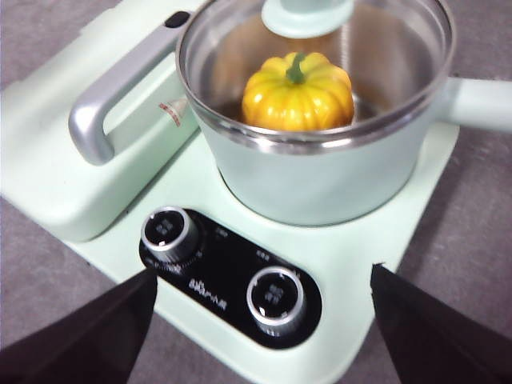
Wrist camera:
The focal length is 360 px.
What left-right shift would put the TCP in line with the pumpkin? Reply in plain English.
Probably 0.023 m to the right.
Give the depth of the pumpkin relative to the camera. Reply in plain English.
Around 0.237 m.
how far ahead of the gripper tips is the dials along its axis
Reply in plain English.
Around 0.072 m forward.
